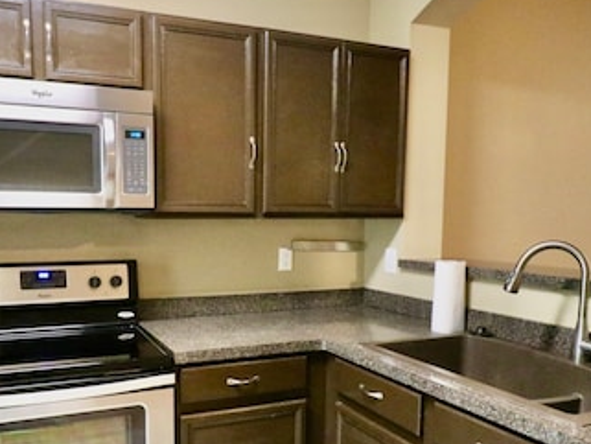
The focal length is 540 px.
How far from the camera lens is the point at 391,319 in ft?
7.89

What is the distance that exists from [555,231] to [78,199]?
9.16ft

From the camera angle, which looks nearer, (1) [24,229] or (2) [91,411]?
(2) [91,411]

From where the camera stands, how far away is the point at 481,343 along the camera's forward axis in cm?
205

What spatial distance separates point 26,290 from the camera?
6.26 feet

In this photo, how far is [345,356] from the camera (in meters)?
1.89

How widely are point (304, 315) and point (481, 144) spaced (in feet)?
4.59

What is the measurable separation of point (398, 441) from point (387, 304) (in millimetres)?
1007

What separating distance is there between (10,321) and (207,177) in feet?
3.00

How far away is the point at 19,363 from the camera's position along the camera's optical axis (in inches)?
60.6

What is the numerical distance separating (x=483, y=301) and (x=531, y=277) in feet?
0.75

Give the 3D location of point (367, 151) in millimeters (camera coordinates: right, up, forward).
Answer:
(293, 289, 2413)

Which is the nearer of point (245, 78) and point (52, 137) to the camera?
point (52, 137)

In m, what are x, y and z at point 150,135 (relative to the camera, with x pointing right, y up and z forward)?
(-0.51, 0.30, 1.87)

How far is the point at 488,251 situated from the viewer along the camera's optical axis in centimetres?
314

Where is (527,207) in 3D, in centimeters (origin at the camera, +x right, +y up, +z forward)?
(130, 7, 328)

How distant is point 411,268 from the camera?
2.50m

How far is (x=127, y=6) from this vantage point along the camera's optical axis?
2229 mm

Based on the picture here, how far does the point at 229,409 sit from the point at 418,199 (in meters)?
1.31

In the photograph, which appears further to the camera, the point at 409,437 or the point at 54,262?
the point at 54,262

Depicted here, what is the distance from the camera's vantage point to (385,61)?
8.04 feet
